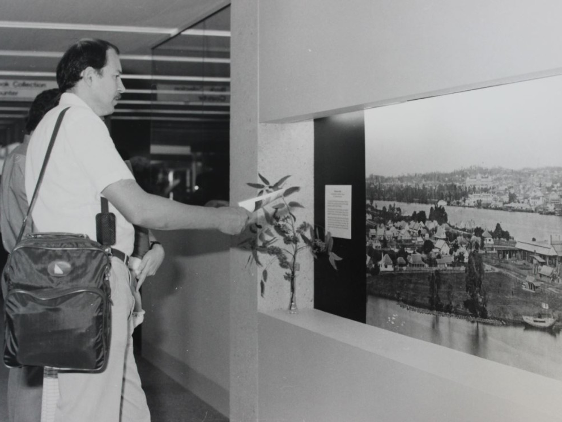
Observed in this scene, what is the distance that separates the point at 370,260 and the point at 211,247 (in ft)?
6.13

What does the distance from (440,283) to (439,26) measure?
1.00 meters

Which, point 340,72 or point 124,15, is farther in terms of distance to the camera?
point 124,15

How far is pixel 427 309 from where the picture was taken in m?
2.73

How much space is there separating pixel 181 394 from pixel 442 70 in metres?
3.53

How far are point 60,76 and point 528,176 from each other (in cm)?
160

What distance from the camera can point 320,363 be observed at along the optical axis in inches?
116

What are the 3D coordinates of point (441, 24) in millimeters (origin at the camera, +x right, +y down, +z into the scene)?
(537, -626, 2235)

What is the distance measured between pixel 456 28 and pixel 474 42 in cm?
11

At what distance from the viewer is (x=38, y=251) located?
1853 millimetres

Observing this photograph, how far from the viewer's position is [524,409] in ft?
6.39

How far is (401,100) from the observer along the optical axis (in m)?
2.49

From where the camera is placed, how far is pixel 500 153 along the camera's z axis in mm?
2328

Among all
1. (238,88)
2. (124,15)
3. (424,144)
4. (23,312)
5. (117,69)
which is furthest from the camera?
(124,15)

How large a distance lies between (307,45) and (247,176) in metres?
0.84

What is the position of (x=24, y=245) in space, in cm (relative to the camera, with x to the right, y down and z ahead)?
(-72, 10, 186)

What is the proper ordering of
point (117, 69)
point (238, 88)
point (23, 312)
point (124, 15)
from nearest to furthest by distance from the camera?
1. point (23, 312)
2. point (117, 69)
3. point (238, 88)
4. point (124, 15)

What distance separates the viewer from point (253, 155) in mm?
3488

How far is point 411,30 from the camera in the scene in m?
2.38

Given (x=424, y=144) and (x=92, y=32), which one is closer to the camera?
(x=424, y=144)

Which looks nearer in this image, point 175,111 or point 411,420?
point 411,420

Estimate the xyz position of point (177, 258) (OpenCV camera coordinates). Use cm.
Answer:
(-86, 40, 550)

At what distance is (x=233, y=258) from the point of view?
377 centimetres
